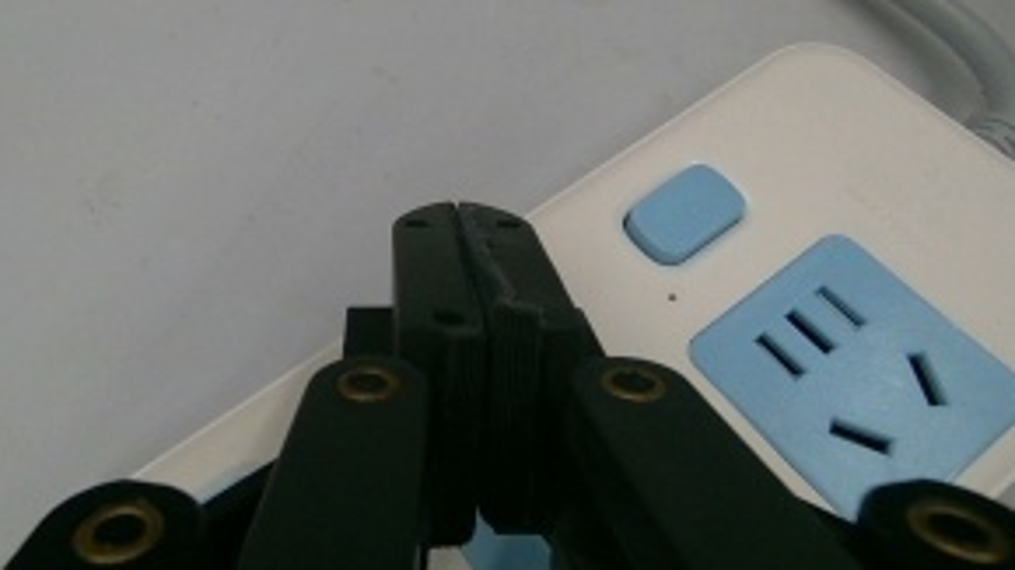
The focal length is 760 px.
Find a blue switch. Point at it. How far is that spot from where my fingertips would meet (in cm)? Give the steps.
Where the fingertips would meet: at (471, 306), depth ≈ 11.2 cm
Blue switch: at (684, 211), depth ≈ 11.3 cm
Ahead = object depth - fingertip depth = 11.3 - 11.2 = 0.1 cm
Right of the fingertips ≈ 3.2 cm
Down from the fingertips ≈ -1.4 cm
Distance = √(ahead² + right² + down²) = √(0.1² + 3.2² + (-1.4)²) = 3.5 cm
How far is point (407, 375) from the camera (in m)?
0.074
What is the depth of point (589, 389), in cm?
7.2
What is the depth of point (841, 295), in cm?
10.6
